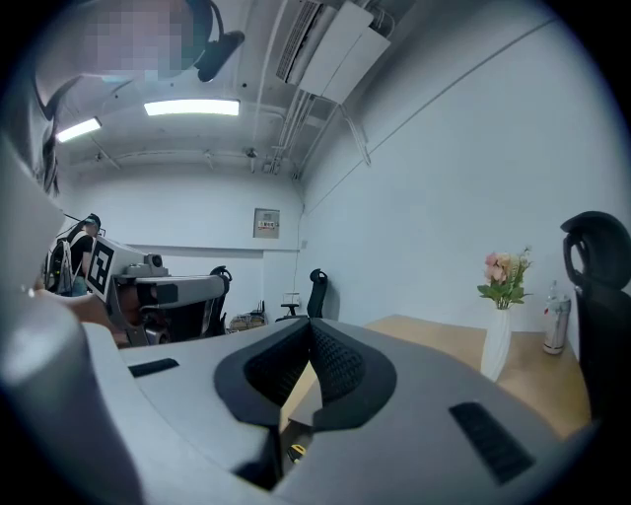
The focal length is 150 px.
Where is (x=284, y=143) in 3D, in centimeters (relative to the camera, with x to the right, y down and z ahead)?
(-46.8, -174.7, 219.3)

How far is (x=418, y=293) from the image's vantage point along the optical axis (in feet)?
2.697

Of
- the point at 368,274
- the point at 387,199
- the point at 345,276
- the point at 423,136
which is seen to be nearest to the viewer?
the point at 423,136

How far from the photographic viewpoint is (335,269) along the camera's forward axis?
182.2 centimetres

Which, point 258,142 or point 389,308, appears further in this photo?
point 258,142

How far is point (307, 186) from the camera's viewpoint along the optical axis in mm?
2878

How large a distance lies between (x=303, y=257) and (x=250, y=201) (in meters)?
1.483

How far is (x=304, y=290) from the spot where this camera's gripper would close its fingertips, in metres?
2.654

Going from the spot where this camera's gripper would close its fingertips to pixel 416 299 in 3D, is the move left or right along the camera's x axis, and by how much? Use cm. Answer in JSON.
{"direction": "right", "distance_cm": 69.7}

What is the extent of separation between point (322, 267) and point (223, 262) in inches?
68.90

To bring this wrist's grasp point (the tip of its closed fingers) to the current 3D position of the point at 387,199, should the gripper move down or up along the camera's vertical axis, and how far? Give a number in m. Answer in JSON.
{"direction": "up", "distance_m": 0.431}

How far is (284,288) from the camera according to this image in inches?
106.97

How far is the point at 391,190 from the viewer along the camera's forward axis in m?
1.042

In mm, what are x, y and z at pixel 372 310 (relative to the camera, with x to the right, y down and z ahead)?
(536, 568, 1212)

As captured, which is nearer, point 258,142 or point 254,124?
point 254,124

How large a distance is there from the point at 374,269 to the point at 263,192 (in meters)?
2.508

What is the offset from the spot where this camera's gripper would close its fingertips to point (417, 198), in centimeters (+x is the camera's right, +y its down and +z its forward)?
(71.2, -37.4, 73.9)

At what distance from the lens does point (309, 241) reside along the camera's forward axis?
2.660 meters

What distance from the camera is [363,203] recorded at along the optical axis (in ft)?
4.483

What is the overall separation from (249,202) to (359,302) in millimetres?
2509

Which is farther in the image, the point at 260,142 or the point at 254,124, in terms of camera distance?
the point at 260,142

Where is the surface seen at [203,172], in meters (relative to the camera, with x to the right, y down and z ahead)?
(-2.107, -1.449, 2.321)

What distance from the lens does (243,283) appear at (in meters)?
2.483

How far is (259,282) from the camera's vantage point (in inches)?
102.43

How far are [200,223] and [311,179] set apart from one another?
218.3cm

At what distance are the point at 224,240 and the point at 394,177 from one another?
2.640m

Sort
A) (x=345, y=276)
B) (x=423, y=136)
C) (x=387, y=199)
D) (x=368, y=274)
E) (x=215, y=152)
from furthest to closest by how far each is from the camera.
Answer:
(x=215, y=152), (x=345, y=276), (x=368, y=274), (x=387, y=199), (x=423, y=136)
